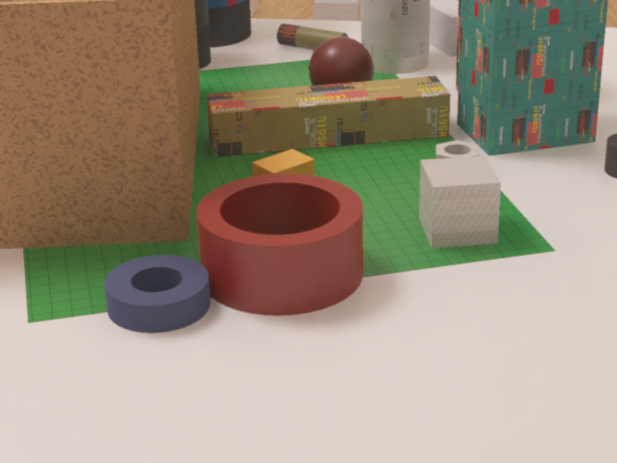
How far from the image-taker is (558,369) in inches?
27.07

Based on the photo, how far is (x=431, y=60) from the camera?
3.817 feet

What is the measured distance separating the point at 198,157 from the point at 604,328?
0.375 metres

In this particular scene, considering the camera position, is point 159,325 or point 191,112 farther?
point 191,112

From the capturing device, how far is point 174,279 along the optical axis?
767mm

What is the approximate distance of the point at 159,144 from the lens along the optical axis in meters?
0.806

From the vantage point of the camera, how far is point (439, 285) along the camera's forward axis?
77.7cm

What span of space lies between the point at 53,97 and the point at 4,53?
0.041 metres

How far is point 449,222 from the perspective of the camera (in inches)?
32.04

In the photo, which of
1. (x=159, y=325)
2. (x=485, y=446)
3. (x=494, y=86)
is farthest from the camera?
(x=494, y=86)

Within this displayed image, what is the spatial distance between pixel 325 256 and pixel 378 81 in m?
0.304

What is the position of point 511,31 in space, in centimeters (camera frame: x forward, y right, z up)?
(91.4, 15.2, 14.9)

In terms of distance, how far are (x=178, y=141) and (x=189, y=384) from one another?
19.1 cm

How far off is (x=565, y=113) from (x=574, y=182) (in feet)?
0.242

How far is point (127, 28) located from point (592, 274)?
0.334m

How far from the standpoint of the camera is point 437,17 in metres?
1.182

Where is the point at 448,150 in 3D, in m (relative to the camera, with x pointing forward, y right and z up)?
(0.936, 0.107, 0.062)

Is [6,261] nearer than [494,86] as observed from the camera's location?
Yes

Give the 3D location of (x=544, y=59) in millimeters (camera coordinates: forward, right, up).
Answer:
(932, 179, 131)

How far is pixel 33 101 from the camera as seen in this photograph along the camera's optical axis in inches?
31.04

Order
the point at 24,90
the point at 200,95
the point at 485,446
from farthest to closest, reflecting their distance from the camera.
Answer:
the point at 200,95
the point at 24,90
the point at 485,446

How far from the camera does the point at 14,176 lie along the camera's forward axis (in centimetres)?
81.1

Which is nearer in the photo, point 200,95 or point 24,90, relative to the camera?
point 24,90
